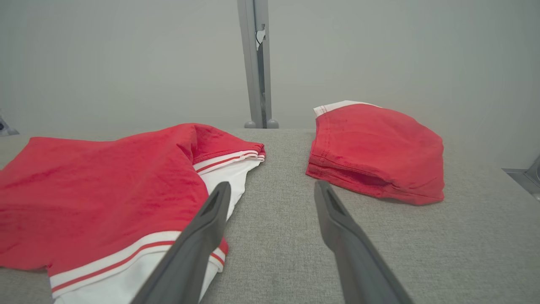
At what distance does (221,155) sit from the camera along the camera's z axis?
27.5 cm

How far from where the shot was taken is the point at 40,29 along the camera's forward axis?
54.6 centimetres

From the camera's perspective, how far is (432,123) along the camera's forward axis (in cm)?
63.9

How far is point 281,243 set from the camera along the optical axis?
0.19 meters

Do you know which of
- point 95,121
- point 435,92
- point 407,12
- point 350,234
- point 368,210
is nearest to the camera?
point 350,234

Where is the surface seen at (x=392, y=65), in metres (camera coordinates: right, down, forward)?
(0.333, -0.228, 0.554)

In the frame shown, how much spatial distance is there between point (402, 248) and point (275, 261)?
0.12 m

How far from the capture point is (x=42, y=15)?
0.53 m

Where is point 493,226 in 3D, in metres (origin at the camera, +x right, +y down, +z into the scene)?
(0.225, 0.076, 0.198)

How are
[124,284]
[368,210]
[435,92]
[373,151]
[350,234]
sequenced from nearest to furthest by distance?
[350,234], [124,284], [368,210], [373,151], [435,92]

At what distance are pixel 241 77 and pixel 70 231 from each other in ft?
1.69

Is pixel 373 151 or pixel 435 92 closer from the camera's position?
pixel 373 151

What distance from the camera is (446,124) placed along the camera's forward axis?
63.6 centimetres

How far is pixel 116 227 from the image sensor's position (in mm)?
184

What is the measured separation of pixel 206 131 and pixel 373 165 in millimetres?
208

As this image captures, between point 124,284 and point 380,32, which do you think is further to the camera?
point 380,32

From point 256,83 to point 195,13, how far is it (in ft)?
0.76

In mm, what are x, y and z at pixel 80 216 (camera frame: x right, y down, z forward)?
(-193, 67, 206)

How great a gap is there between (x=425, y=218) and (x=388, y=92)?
492mm

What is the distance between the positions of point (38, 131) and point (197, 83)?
70.7cm

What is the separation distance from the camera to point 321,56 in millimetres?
560

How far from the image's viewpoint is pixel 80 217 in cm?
20.5

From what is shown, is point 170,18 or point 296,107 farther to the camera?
point 296,107
